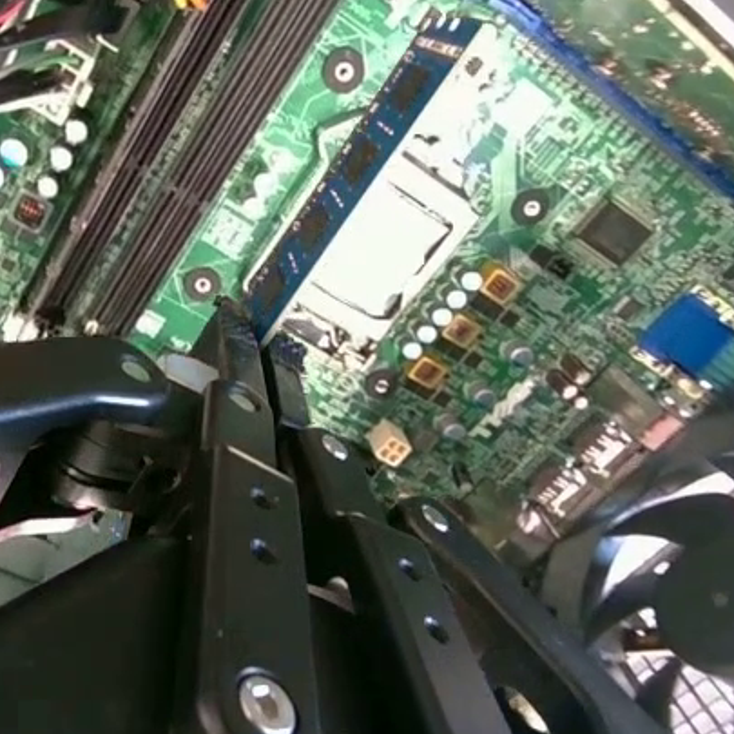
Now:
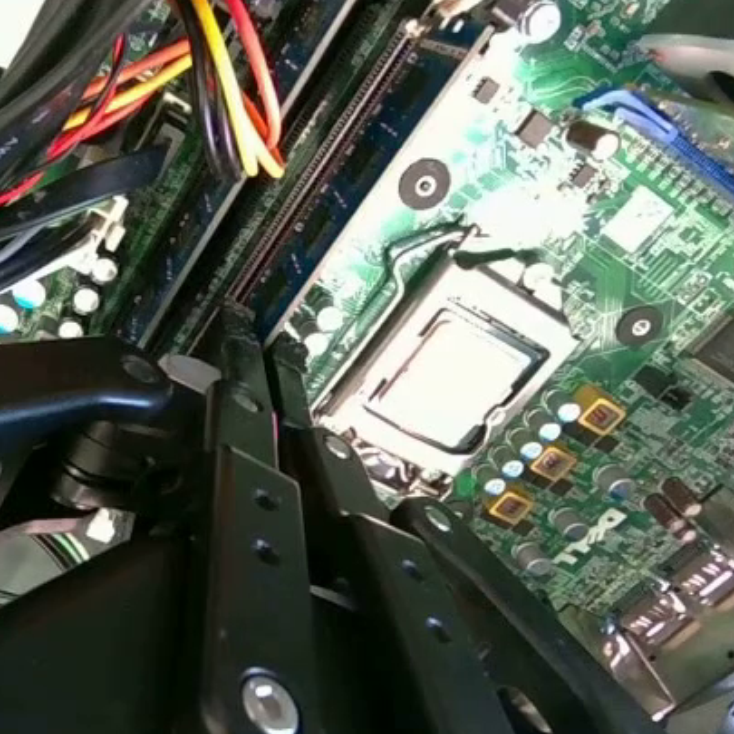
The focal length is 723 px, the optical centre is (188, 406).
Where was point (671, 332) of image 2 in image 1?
[558, 214]
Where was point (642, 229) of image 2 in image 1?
[527, 118]
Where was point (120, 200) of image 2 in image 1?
[88, 61]
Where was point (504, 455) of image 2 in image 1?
[420, 324]
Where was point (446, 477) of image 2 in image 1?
[372, 343]
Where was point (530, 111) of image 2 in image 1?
[428, 8]
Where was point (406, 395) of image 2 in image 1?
[333, 262]
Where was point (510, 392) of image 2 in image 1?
[422, 262]
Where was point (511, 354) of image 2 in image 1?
[422, 225]
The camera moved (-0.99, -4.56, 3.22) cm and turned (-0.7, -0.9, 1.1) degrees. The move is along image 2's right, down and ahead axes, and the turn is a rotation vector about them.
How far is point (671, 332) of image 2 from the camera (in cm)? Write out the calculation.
Same point in image 1: (558, 214)
Lens distortion: small
With the camera's turn undone = (558, 214) rotated by (0.7, 0.9, -1.1) degrees = (570, 196)
Shift in y = 196 − 332 = -136 px
Pixels from centre = 196 − 406 = -210 px
Depth = (focal length × move down − pixels from centre × move ahead) / shift = (723 × (-4.56) − (-210) × 3.22) / (-136) = (-3296.88 − (-676.2)) / (-136) = -2620.68 / (-136) = 19.3 cm
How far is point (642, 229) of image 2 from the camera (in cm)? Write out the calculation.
Same point in image 1: (527, 118)
Lens distortion: small
With the camera's turn undone = (527, 118) rotated by (0.7, 0.9, -1.1) degrees = (537, 99)
Shift in y = 99 − 229 = -130 px
Pixels from centre = 99 − 406 = -307 px
Depth = (focal length × move down − pixels from centre × move ahead) / shift = (723 × (-4.56) − (-307) × 3.22) / (-130) = (-3296.88 − (-988.54)) / (-130) = -2308.34 / (-130) = 17.8 cm
